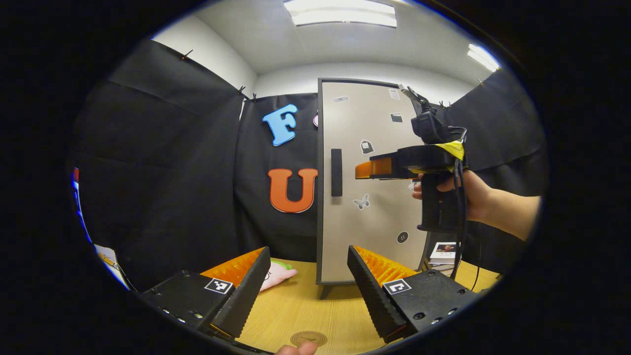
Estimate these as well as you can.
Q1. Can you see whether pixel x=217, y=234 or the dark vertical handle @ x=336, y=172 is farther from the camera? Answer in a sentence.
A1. My answer is pixel x=217, y=234.

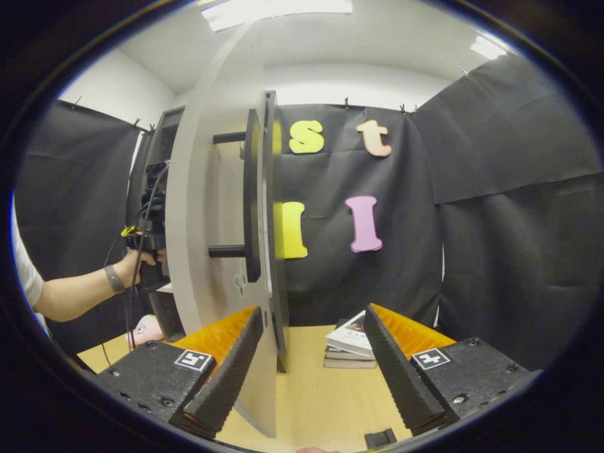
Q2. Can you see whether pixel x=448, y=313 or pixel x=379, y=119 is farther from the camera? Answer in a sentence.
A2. My answer is pixel x=379, y=119.

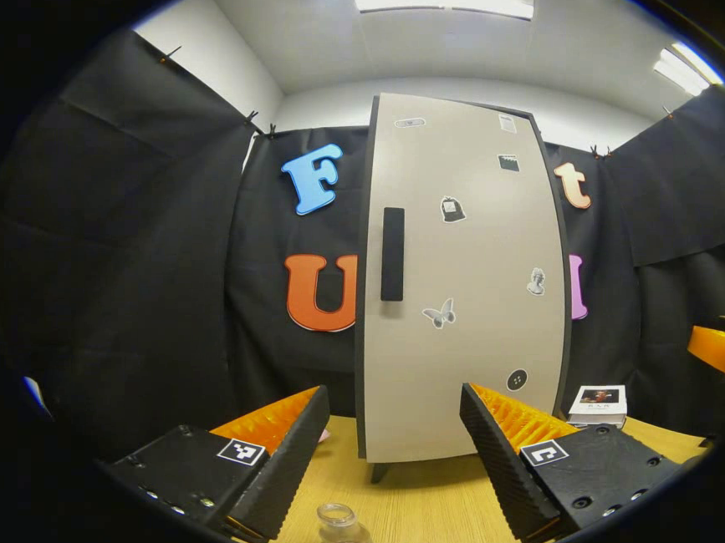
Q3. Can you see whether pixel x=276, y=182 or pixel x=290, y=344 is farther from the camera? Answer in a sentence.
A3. My answer is pixel x=276, y=182.

